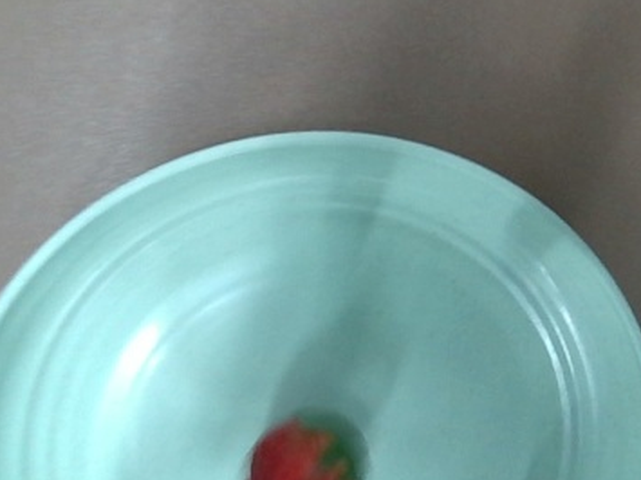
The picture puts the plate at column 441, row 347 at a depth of 20.5 cm.
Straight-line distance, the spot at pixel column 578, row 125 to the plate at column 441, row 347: 7.8 cm.
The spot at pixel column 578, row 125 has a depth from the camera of 20.6 cm.
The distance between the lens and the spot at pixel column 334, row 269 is 20.0 cm.
